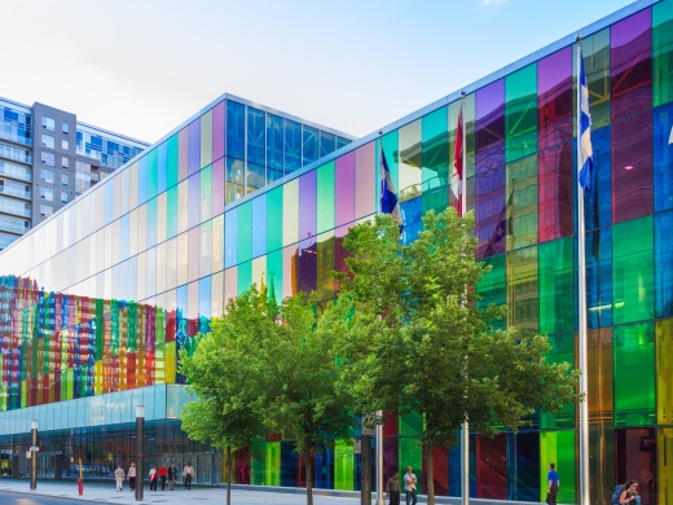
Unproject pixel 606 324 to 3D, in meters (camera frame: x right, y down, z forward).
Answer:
(8.90, 2.37, 29.91)

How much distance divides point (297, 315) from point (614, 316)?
35.0 ft

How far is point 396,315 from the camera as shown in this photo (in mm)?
24711

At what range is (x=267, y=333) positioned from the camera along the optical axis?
30981 mm

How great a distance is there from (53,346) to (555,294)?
49.3m

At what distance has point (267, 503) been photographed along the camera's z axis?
37.6 metres

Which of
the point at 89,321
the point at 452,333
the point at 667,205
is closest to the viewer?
the point at 452,333

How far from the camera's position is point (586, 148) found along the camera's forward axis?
25.4 m

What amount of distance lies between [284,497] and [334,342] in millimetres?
17423

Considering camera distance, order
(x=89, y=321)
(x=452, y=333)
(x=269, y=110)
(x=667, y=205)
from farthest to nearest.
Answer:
1. (x=89, y=321)
2. (x=269, y=110)
3. (x=667, y=205)
4. (x=452, y=333)

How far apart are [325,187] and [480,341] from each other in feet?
71.0

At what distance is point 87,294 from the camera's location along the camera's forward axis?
218ft

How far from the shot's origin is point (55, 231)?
74991 millimetres

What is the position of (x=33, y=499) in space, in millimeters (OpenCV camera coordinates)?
(-14993, 12178, 43663)

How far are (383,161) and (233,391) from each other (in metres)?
9.59

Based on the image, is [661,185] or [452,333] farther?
[661,185]

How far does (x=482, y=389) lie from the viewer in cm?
2263

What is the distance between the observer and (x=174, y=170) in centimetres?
5643

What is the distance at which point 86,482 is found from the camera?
66699 mm

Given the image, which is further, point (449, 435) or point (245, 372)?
point (245, 372)

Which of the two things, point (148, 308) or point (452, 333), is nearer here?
point (452, 333)

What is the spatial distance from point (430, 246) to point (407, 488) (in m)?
9.06

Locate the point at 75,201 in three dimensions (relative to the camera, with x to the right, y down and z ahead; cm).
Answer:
(-2091, -410, 7144)
